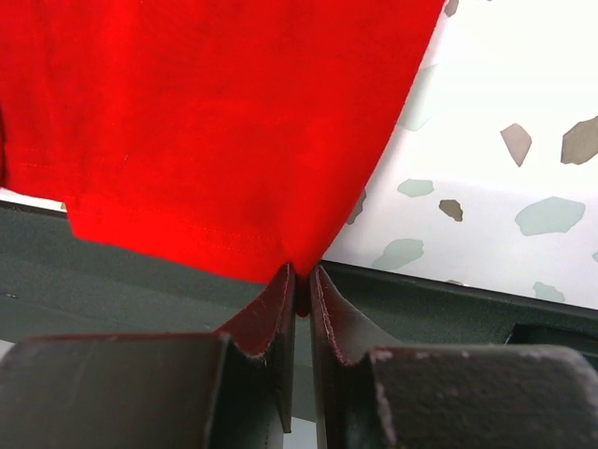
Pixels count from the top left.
Query: Find the distance between point <14, 57> and the camera. A rough figure will do. Reply in plain English.
Result: Maybe 13 cm.
Query: I'm trying to figure out how much farther back point <165, 183> is than point <236, 359>. Any idea? A rough figure will do. Reply in plain English.
Result: That's about 10 cm.
Query: Could you work out the distance between point <14, 57> and point <521, 123>? A rough figure will do. Reply in plain English.
Result: 17 cm
Query: If I'm looking through this camera, how far away is point <66, 41>? A rough figure will do. Reply in plain English.
Result: It's about 12 cm away.
Query: Can you tell how far point <521, 123> is from the camera? A rough figure will do. Reply in plain English.
Result: 11 cm from the camera.
